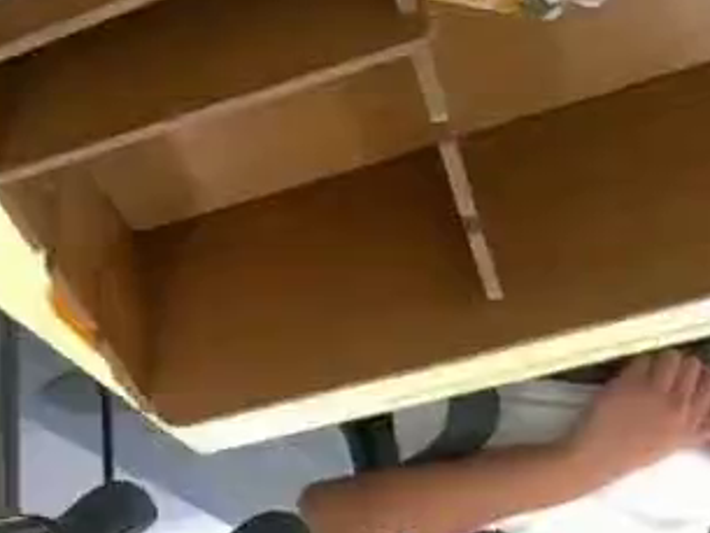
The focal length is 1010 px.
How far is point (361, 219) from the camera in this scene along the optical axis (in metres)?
0.276

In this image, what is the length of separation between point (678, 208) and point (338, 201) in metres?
0.087

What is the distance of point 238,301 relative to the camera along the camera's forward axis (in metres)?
0.275

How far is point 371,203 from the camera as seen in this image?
0.913ft

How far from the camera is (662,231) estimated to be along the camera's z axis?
253 mm

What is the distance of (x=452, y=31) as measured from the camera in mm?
260

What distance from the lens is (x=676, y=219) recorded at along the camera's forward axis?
25.4 cm

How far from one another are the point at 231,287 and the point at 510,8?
0.102 meters

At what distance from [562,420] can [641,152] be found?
2.397 feet

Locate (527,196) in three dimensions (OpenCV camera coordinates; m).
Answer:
(0.043, -0.017, 0.267)

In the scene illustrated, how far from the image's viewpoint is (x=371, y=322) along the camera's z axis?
261 mm

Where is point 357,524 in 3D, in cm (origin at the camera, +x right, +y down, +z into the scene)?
(0.0, 24.7, 95.2)

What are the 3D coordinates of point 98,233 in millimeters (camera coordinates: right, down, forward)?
(-70, -9, 270)

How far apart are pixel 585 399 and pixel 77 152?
32.14 inches

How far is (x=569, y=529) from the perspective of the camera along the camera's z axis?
37.73 inches

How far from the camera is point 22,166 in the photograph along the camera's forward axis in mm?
220
